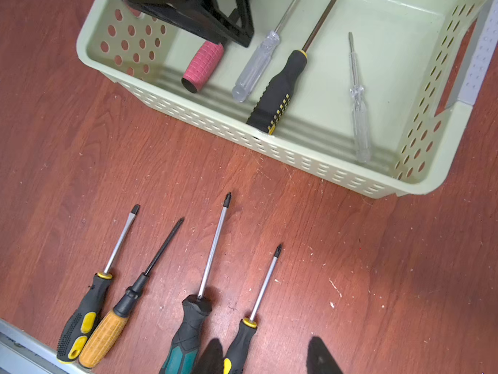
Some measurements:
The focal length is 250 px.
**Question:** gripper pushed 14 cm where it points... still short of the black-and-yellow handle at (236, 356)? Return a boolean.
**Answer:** False

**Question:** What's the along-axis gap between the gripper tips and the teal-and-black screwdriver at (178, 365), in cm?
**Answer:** 7.8 cm

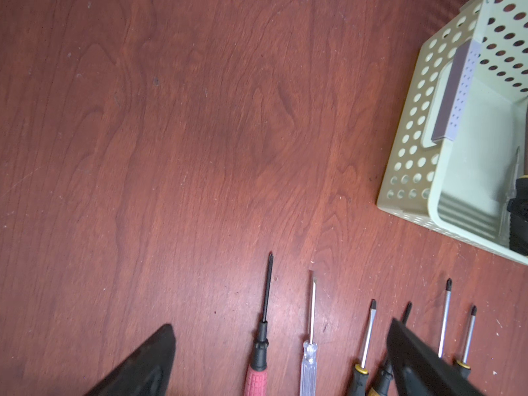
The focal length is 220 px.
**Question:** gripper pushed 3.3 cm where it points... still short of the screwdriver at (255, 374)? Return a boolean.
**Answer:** True

